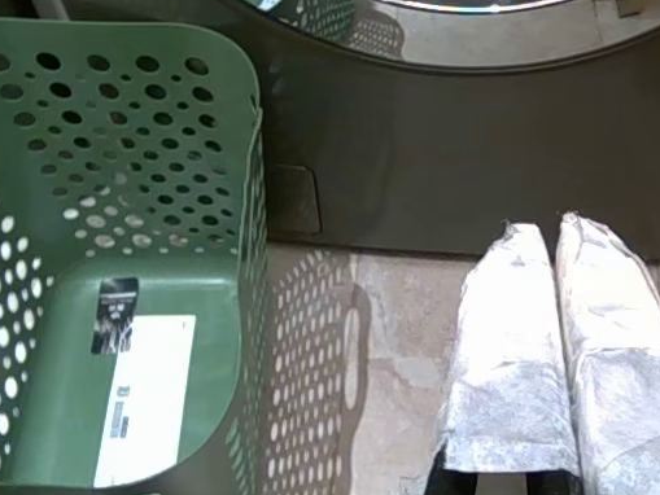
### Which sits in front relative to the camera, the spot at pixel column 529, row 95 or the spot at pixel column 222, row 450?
spot at pixel column 222, row 450

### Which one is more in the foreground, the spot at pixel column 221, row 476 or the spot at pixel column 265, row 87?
spot at pixel column 221, row 476

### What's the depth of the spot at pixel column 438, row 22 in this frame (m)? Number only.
0.628

